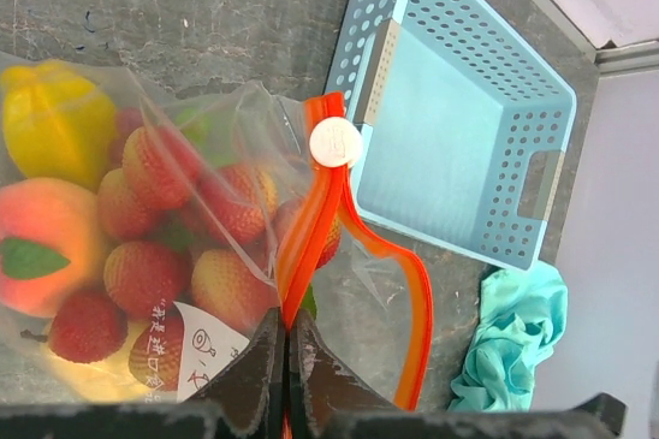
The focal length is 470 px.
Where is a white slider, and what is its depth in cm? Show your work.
Pixel: (334, 144)
Edge pixels: (335, 168), (338, 117)
Span in pixels = √((338 − 335)² + (168 − 117)²) = 51 px
Real span ≈ 1.4 cm
Depth = focal length × real span ÷ span in pixels = 470 × 1.4 ÷ 51 = 12.9 cm
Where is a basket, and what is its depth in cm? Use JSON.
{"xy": [468, 128], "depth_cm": 54.2}
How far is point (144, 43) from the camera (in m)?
0.326
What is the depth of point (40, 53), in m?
0.290
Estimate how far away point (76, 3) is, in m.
0.297
